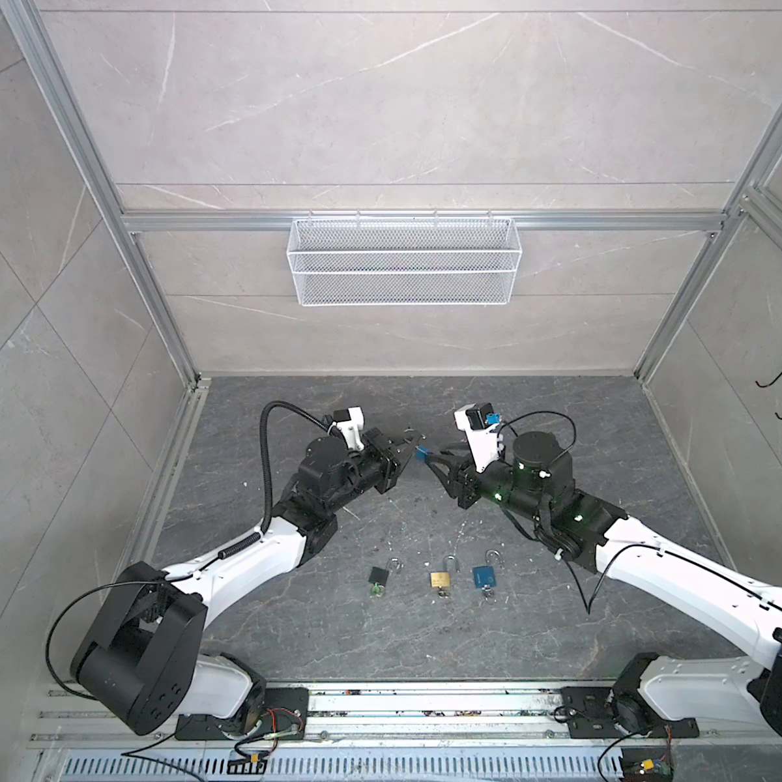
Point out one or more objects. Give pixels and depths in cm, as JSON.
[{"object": "teal blue padlock", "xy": [484, 575], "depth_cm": 88.7}, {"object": "white wire mesh basket", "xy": [326, 270], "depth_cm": 95.6}, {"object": "brass padlock", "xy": [442, 578], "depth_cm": 89.6}, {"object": "black padlock", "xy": [378, 577], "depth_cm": 88.3}, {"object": "white slotted cable duct", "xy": [72, 765], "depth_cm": 71.1}]
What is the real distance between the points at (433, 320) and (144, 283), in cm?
64.2
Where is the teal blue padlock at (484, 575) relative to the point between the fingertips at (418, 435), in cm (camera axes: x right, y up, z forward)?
12.7, -26.4, 9.3
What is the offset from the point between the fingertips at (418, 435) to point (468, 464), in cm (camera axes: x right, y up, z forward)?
6.7, -3.8, -10.9
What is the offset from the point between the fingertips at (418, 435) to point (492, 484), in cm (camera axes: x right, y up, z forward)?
9.6, -6.2, -13.3
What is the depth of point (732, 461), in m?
0.980
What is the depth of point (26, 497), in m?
0.723
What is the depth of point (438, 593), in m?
0.871
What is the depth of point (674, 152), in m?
0.863
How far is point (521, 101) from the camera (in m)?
0.790
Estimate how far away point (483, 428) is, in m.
0.646
